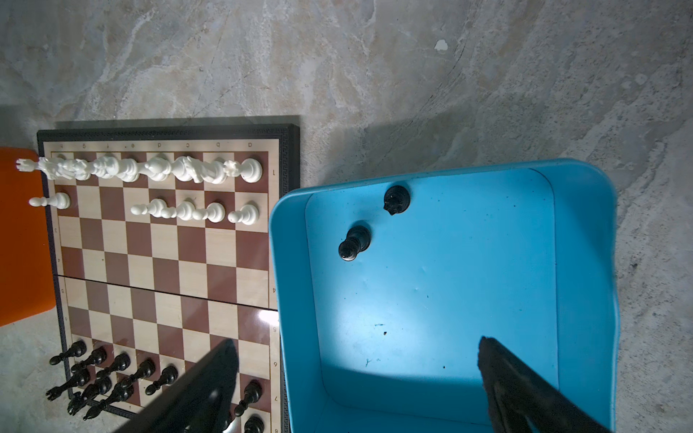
Prompt: My fingers vs the blue tray at <449, 285>: how far apart, left to right (centimeters)? Answer in a sentence.
Response: Measured sideways from the fingers, the position of the blue tray at <449, 285> is 7.3 cm right.

Prompt: Given the gripper's current pointing direction, how far ahead of the fingertips is the blue tray at <449, 285> (centimeters)? Answer in a sentence.
Response: The fingertips would draw level with the blue tray at <449, 285> after a forward move of 8.1 cm.

